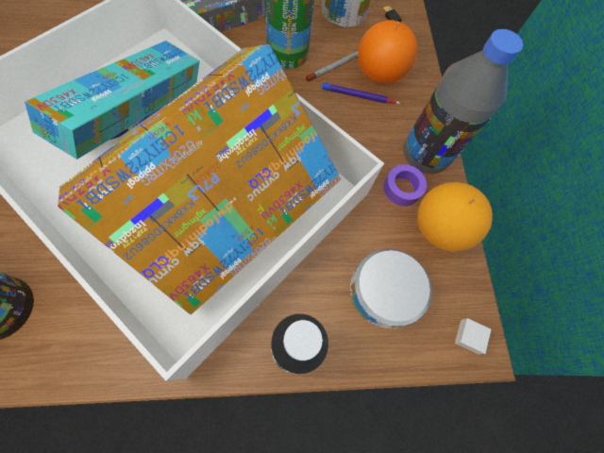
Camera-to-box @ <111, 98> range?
Close to 34.2 centimeters.

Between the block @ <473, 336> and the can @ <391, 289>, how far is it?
Close to 10.7 centimeters.

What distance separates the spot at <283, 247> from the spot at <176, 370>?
Straight line: 17.7 centimeters.

